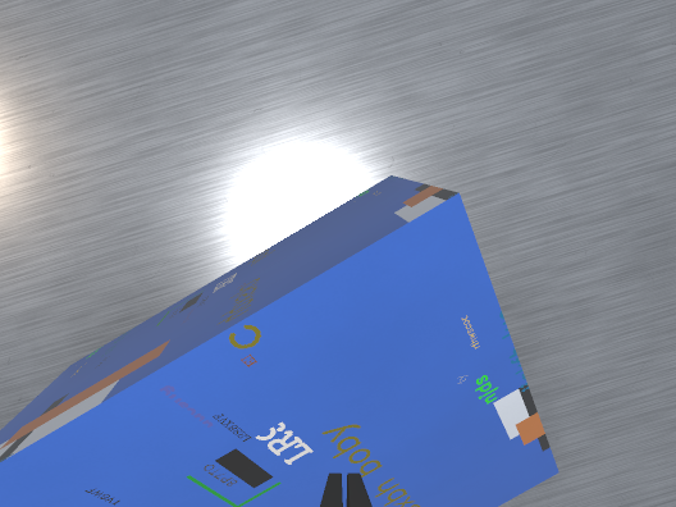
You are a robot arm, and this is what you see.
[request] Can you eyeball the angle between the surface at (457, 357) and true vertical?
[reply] 51°
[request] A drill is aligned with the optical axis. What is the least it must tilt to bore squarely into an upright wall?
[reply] 81°
